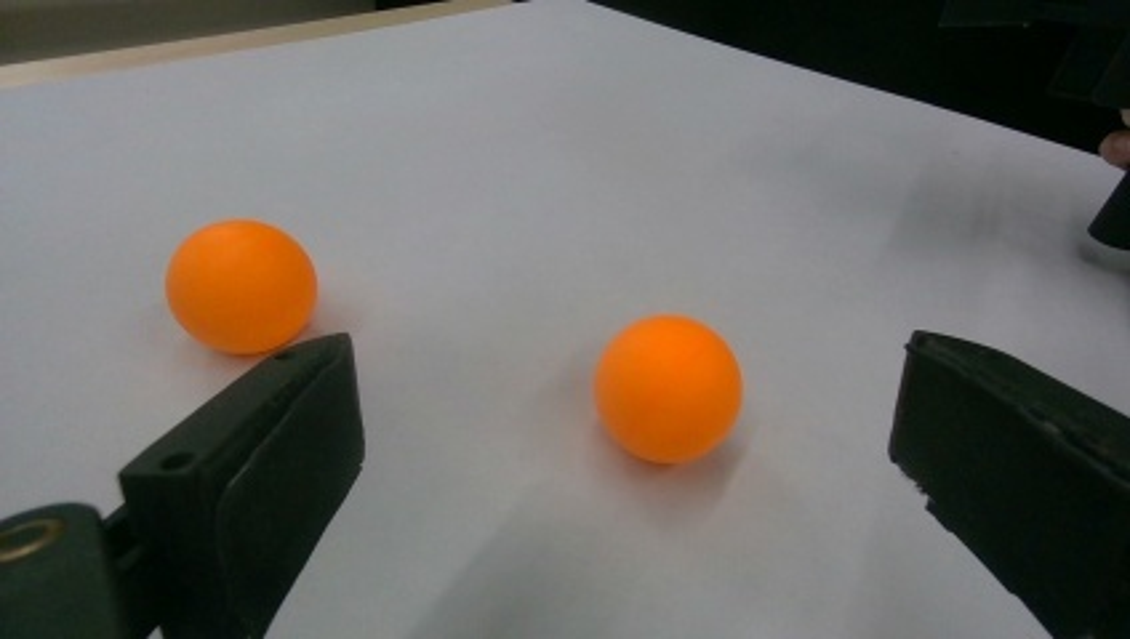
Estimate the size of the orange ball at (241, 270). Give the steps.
True size ≈ 3.9 cm
Edge pixels: (241, 219), (241, 352)
Size in the image = 352 − 219 = 133 px
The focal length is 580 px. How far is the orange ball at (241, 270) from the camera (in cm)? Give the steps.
Depth = focal length × true size / size in the image = 580 × 3.9 / 133 = 17.0 cm
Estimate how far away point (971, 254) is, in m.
0.28
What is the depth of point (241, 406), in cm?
6.6
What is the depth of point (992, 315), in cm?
24.1
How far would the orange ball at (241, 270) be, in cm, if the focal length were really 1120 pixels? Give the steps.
Depth = focal length × true size / size in the image = 1120 × 3.9 / 133 = 32.8 cm
